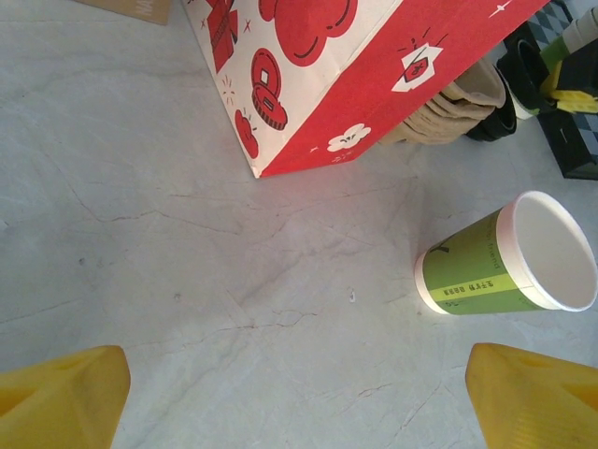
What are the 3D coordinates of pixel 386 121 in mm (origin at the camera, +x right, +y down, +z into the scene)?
(70, -79, 279)

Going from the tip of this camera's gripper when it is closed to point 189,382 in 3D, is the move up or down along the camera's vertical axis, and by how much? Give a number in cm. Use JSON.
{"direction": "down", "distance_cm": 6.1}

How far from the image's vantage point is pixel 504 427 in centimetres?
7.9

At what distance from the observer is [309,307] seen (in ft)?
0.910

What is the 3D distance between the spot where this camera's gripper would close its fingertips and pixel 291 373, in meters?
0.174

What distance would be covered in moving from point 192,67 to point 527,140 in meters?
0.471

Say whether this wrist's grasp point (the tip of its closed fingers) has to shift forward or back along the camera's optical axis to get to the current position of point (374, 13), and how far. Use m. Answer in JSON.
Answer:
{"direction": "forward", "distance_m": 0.076}

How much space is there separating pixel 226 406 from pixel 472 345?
23.3 centimetres

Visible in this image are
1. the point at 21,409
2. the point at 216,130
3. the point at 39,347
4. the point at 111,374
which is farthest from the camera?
the point at 216,130

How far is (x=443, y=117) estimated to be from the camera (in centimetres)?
31.0

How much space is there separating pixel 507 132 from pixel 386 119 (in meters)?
0.237

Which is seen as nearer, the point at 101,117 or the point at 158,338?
the point at 158,338

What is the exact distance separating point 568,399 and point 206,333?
0.208 meters

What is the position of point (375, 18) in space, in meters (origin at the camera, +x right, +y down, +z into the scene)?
(0.038, -0.096, 0.169)

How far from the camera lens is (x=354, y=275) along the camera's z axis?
0.306m

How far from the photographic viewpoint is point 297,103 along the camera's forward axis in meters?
0.225

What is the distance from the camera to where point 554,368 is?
7.5 cm

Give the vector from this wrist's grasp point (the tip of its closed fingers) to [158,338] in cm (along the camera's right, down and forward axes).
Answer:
(-8.4, 3.4, 13.2)

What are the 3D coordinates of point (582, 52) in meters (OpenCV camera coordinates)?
(0.300, -0.179, 0.378)

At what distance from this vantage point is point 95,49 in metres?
0.274

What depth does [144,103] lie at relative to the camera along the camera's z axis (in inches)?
10.89

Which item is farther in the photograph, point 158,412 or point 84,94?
point 84,94

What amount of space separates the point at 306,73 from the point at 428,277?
203mm

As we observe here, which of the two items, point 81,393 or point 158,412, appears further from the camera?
point 158,412

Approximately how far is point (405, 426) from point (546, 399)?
0.248m

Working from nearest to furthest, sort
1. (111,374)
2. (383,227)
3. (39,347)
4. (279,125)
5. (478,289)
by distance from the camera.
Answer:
(111,374) → (39,347) → (279,125) → (478,289) → (383,227)

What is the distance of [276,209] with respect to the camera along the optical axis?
0.970 ft
